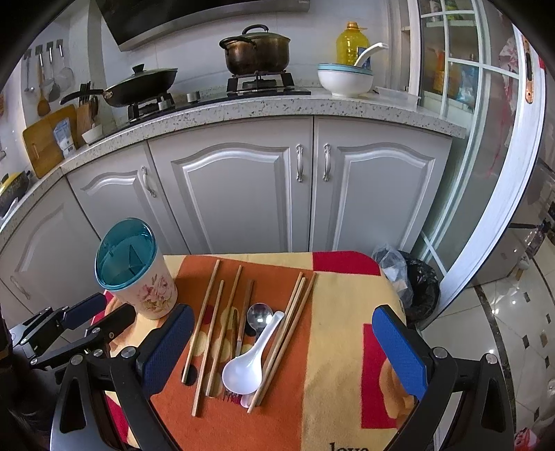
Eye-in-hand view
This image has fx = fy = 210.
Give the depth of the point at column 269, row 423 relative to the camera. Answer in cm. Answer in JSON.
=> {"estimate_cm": 20.6}
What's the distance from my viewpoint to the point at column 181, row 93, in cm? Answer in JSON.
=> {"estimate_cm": 77.7}
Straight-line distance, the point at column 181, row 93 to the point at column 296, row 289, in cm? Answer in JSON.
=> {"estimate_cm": 106.1}
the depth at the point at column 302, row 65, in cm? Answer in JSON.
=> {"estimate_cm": 70.4}
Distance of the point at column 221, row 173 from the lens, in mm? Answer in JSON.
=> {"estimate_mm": 541}
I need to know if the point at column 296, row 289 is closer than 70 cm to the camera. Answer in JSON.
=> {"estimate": true}
